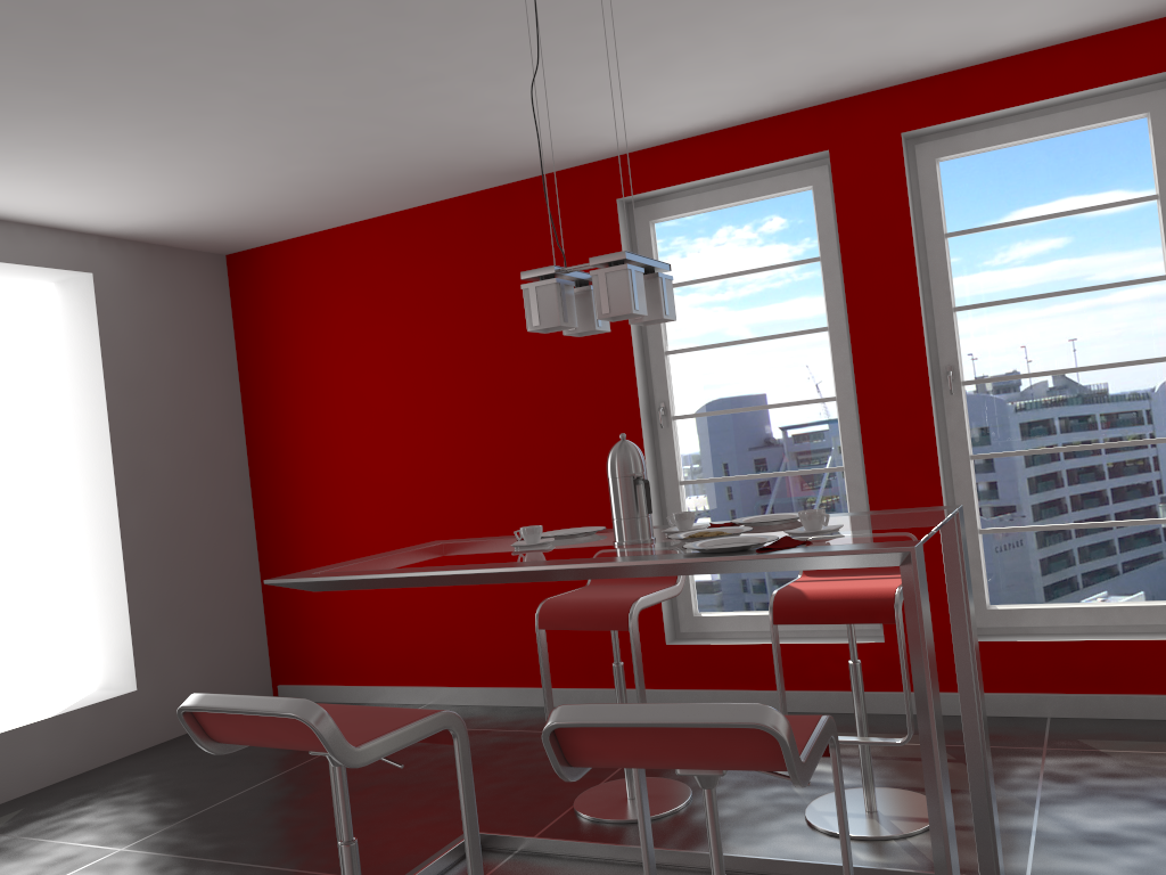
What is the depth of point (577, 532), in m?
3.022
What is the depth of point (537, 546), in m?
2.836
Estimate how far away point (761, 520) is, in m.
2.751
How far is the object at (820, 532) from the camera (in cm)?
237.0
